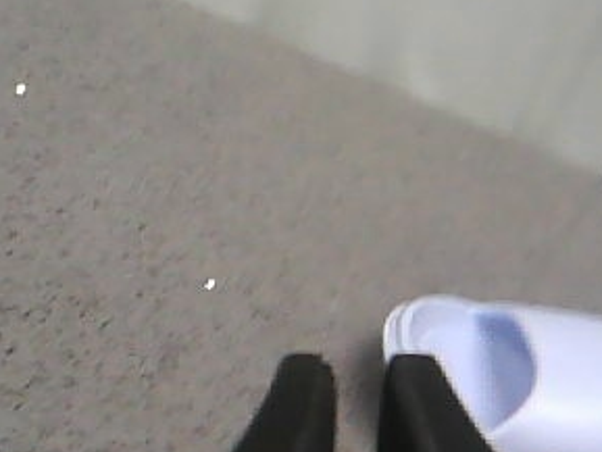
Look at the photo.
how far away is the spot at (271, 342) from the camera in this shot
Approx. 14.8 in
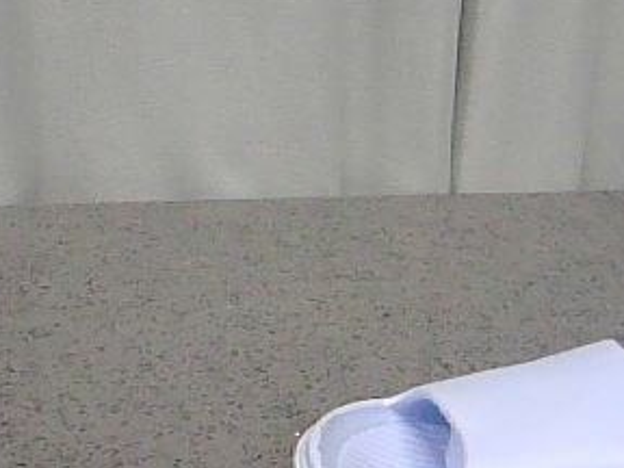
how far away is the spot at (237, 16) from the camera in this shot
Approx. 24.1 in
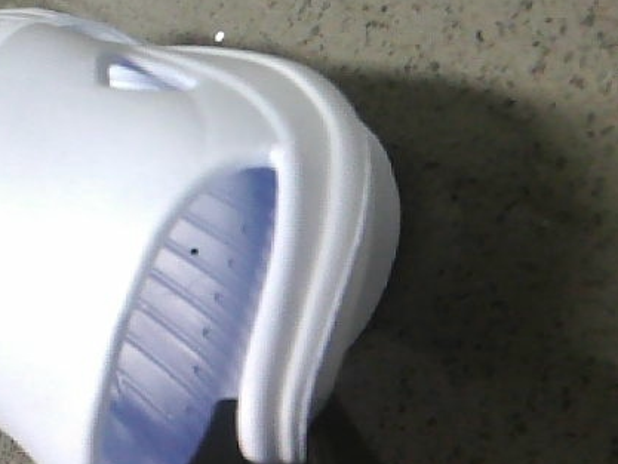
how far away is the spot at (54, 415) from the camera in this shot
Approx. 4.9 in
